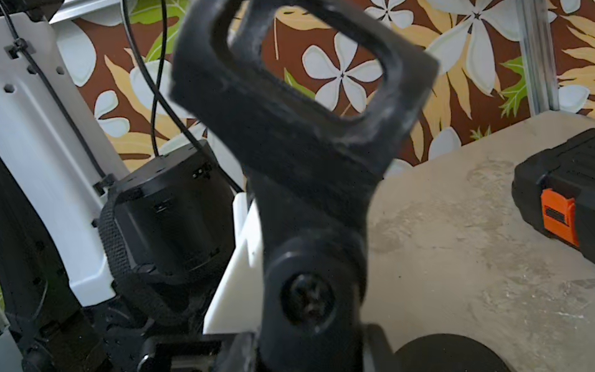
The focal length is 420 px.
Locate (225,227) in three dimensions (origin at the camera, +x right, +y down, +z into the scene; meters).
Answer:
(-0.041, 0.020, 0.243)

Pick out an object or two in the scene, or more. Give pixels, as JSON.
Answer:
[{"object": "clip", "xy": [287, 144]}]

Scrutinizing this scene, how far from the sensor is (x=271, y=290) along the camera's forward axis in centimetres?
8.6

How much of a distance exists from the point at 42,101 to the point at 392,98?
269 mm

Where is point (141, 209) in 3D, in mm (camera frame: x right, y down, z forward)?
(-85, 11, 234)

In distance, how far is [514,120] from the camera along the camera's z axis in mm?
816

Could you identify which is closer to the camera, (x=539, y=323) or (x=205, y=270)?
(x=205, y=270)

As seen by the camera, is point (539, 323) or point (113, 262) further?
point (539, 323)

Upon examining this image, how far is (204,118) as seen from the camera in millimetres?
77

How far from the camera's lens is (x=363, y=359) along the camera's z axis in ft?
0.29

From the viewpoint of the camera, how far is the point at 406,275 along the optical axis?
1.700 feet

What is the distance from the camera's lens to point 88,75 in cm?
62.2

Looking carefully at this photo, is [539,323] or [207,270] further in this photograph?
[539,323]

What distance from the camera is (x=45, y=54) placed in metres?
0.27

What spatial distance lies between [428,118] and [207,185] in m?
0.62

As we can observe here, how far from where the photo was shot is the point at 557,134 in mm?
673

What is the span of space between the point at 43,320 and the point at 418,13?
66.0 cm

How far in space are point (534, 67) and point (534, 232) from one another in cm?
40.1
